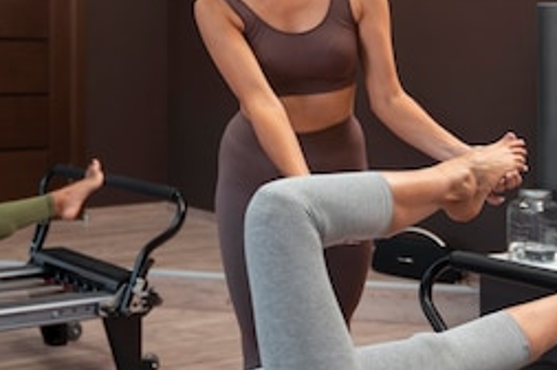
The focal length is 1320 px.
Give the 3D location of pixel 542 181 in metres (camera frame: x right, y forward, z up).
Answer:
(0.81, 4.19, 0.01)

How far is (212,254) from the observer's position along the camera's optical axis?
5.50m

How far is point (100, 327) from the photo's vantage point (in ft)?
14.0

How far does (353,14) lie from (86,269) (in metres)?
1.68

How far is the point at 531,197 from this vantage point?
4.07 meters

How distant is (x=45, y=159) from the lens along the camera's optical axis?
248 inches

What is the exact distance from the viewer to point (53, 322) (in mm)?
3530

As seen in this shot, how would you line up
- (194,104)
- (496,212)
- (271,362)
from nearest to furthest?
(271,362)
(496,212)
(194,104)

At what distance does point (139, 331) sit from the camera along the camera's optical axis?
3.66 meters

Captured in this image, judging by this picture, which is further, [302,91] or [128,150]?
[128,150]

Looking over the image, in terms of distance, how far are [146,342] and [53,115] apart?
2.40 meters

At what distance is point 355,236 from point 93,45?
4835mm

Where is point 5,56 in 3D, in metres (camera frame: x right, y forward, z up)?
(-1.27, 6.11, 0.60)

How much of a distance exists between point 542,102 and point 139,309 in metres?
1.44

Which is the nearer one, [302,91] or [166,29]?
[302,91]

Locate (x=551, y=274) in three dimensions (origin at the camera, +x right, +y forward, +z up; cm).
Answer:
(47, 235, -16)

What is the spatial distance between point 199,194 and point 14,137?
96cm

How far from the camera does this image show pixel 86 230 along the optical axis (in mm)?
6075

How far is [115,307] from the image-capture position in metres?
3.61

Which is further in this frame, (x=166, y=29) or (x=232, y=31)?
(x=166, y=29)

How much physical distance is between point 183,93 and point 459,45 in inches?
75.9

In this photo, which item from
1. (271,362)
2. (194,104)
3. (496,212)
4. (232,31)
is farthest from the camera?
(194,104)

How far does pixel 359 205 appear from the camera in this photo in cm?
175
